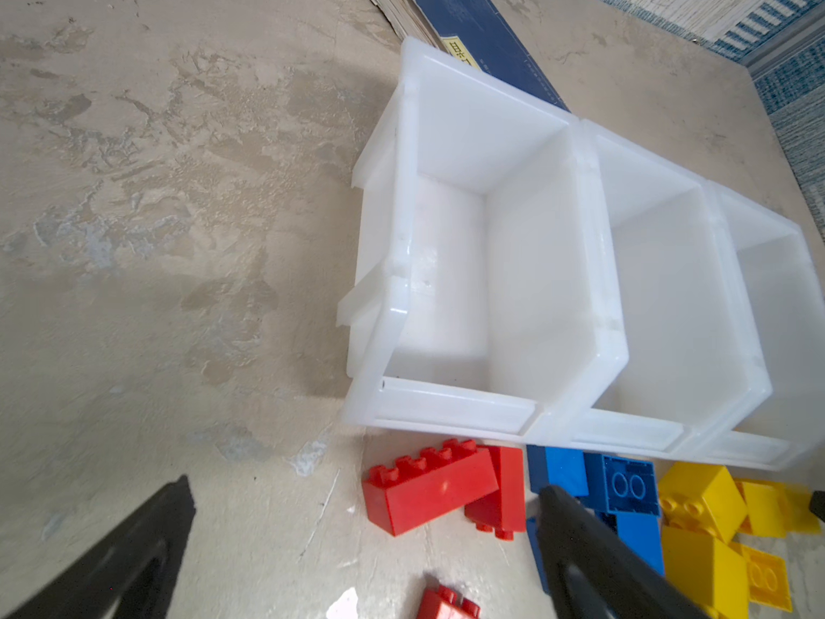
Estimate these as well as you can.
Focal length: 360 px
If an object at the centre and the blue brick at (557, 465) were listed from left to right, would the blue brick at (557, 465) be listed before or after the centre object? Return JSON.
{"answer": "after"}
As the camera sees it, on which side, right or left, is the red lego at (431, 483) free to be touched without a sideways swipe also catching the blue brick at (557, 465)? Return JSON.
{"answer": "left"}
